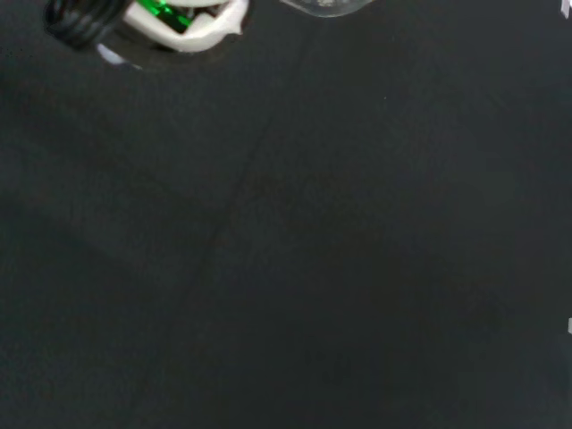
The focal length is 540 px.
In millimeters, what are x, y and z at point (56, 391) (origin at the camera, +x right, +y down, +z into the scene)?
(-126, 96, 301)

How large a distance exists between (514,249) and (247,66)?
37.0cm

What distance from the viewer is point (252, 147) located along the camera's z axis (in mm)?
419

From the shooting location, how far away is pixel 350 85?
1.656 feet

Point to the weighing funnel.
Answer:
[326,8]

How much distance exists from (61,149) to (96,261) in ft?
0.23

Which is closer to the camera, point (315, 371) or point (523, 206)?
point (315, 371)

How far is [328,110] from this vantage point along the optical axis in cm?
48.0

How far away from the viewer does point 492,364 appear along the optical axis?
1.787 feet

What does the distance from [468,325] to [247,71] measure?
32.1 cm

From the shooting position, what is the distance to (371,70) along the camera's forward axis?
1.731 ft

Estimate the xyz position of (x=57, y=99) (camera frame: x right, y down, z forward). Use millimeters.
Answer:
(-141, -71, 336)

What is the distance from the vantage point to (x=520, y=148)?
0.67m

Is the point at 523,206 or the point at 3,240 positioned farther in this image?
the point at 523,206

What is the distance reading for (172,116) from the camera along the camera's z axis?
382 millimetres

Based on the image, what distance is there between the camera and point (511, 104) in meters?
0.68

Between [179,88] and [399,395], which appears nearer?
[179,88]

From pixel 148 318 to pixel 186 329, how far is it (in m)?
0.03
